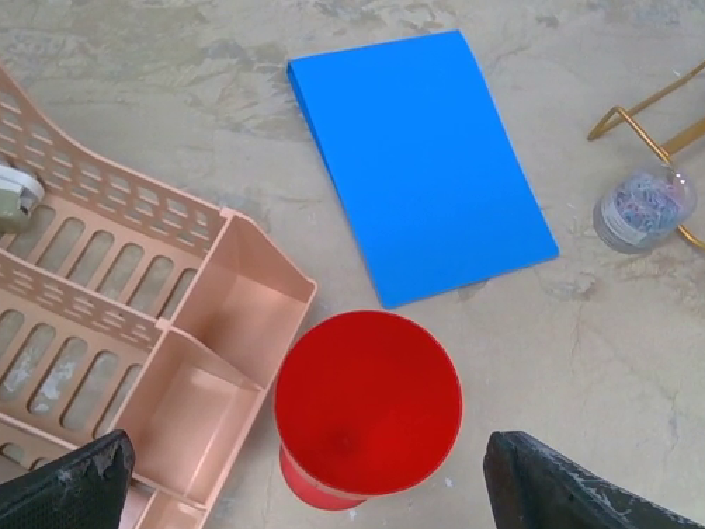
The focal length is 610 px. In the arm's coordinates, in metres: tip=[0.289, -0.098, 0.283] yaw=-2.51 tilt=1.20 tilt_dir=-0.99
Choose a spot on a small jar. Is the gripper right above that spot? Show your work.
Small jar: at (643, 209)
Going straight down, the gripper lands at: (284, 525)
Gap right in the picture ≈ 0.270 m
Gap up in the picture ≈ 0.236 m
Picture right, in the arm's axes = (cos(yaw), sin(yaw)) = (cos(-2.51), sin(-2.51)) = (-0.807, -0.590)
Picture up, in the arm's axes = (-sin(yaw), cos(yaw)) = (0.590, -0.807)
Move = gap right × picture right + gap up × picture up = 0.270 × (-0.807, -0.590) + 0.236 × (0.590, -0.807) = (-0.079, -0.350) m
New position = tip + move = (0.289, -0.098) + (-0.079, -0.350) = (0.210, -0.448) m
Distance to move = √((-0.079)² + (-0.350)²) = 0.359 m
Lined up (within 0.02 m)? 0.359 ≥ 0.02, so no
